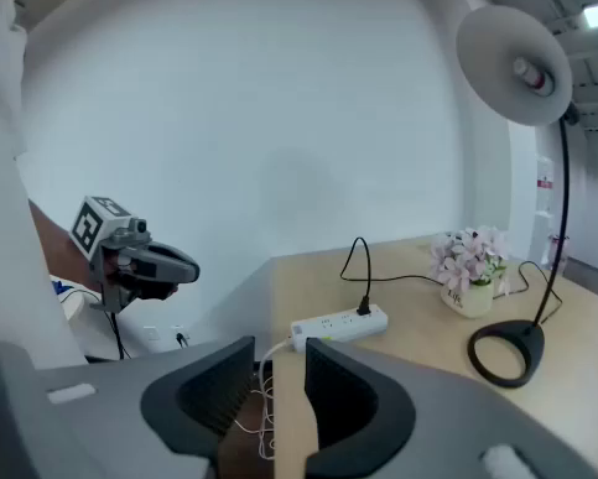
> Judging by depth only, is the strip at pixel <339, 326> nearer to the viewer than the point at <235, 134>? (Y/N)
Y
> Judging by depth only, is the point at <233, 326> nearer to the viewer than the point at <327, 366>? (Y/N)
N
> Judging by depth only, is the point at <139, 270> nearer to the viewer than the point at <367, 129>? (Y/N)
Y
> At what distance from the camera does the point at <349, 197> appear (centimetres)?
82.1 cm
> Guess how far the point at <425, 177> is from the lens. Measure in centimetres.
85.7 cm
